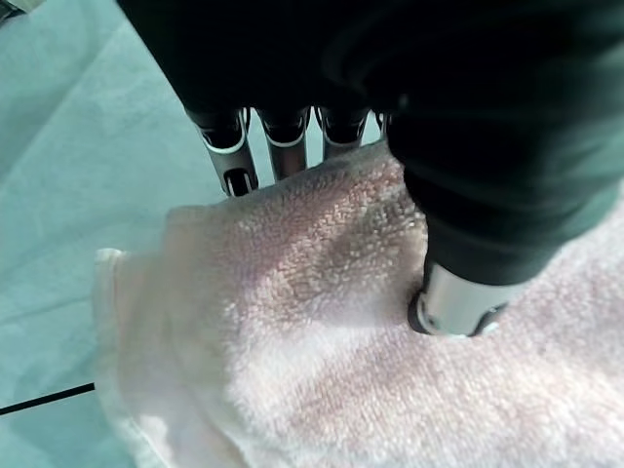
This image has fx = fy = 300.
- Depth of the spot at 484,365 from the viewer? I need it in inches. Reply in plain English.
- The spot at 484,365 lies at roughly 5.1 in from the camera.
- Depth of the spot at 546,423 from the viewer? I need it in inches. Reply in plain English.
- The spot at 546,423 lies at roughly 4.9 in from the camera.
- Depth of the spot at 263,256 from the viewer? I need it in inches. Reply in plain English.
- The spot at 263,256 lies at roughly 5.8 in from the camera.
- Depth of the spot at 396,349 from the viewer? I need it in inches. Reply in plain English.
- The spot at 396,349 lies at roughly 5.3 in from the camera.
